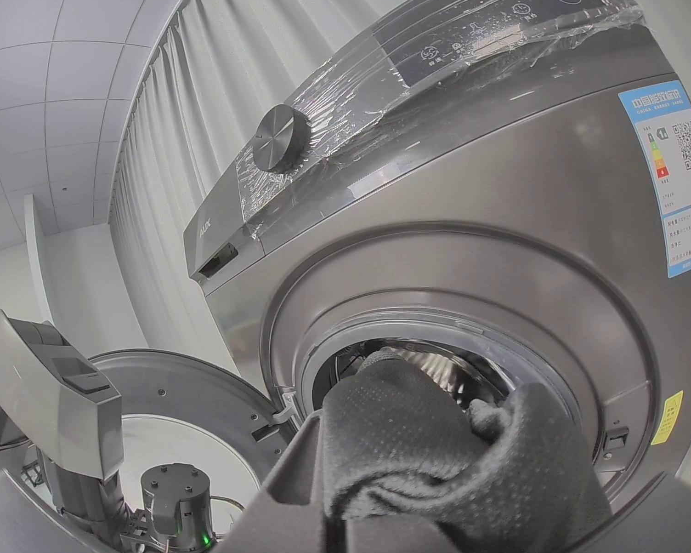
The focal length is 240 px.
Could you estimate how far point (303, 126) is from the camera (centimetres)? 17.1 cm
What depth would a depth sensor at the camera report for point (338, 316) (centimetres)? 23.3 cm
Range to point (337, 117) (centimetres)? 15.8 cm
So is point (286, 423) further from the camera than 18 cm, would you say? Yes
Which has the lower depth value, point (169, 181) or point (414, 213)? Point (414, 213)
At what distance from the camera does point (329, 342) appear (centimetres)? 23.8 cm
